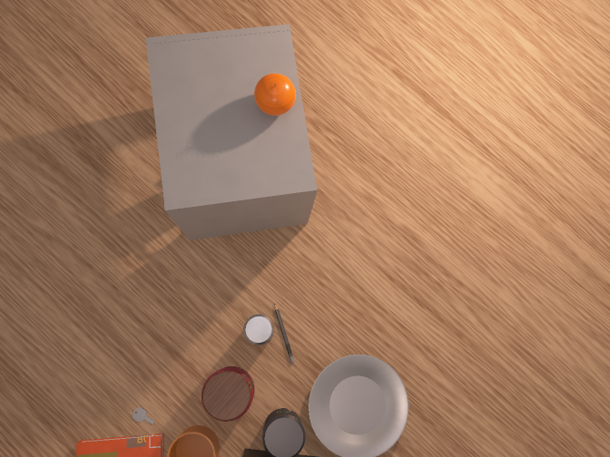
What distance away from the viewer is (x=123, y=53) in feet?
3.90

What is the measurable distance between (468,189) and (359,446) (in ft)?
1.87

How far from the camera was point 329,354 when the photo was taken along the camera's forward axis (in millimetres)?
1086

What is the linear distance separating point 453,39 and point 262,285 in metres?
0.70

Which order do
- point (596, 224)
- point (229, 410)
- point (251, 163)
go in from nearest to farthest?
point (251, 163) → point (229, 410) → point (596, 224)

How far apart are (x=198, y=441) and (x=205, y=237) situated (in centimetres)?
38.7

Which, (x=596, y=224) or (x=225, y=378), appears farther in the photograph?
(x=596, y=224)

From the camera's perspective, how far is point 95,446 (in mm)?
1005

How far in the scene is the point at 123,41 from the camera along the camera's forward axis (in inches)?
47.04

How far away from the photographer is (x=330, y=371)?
1.06 meters

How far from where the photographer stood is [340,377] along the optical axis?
107.2cm

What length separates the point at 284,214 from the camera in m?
1.02

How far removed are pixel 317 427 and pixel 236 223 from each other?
1.356 ft

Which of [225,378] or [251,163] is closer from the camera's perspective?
[251,163]

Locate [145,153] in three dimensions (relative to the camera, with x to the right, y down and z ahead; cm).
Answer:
(-32.7, -15.4, 114.8)

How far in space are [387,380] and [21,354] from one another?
0.69 metres

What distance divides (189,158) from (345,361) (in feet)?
1.60

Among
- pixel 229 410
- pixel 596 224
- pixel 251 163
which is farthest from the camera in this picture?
pixel 596 224

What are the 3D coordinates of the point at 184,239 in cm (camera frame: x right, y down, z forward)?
(-24.1, 2.3, 111.6)

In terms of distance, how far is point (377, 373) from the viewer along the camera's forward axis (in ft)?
3.52

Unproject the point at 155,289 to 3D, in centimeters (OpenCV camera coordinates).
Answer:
(-29.2, 12.0, 109.3)

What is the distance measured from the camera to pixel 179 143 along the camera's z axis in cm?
88.8
